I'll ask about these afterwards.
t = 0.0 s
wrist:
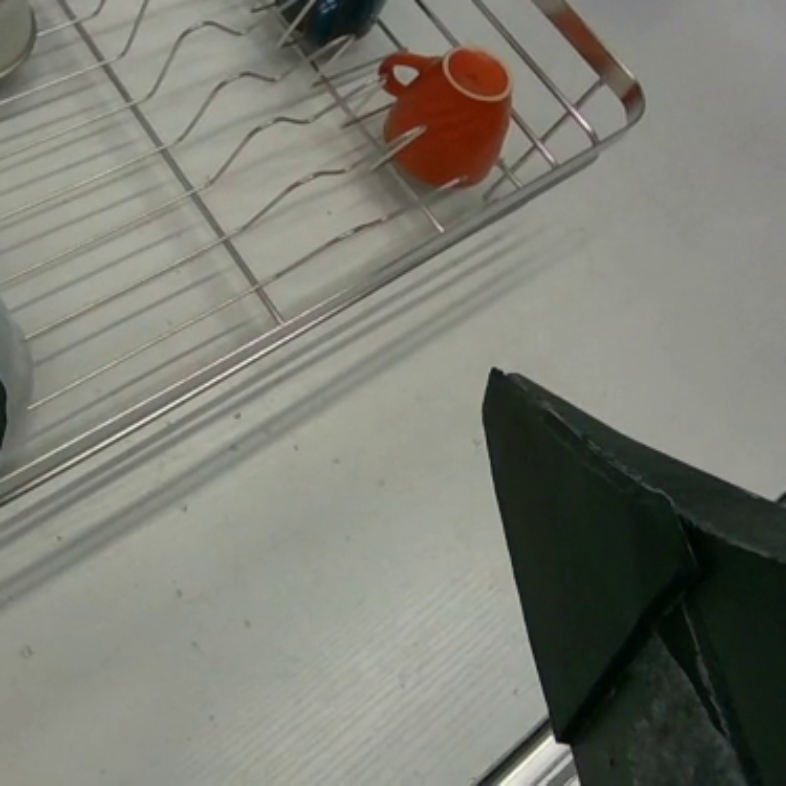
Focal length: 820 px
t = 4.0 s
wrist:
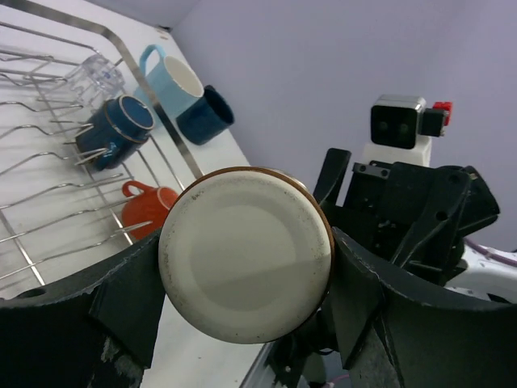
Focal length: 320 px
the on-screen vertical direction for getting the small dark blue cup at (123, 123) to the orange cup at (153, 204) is down
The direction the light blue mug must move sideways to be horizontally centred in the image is right.
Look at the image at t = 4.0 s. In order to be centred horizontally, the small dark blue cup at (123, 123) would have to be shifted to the right.
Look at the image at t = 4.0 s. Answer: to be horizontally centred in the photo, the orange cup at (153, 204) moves right.
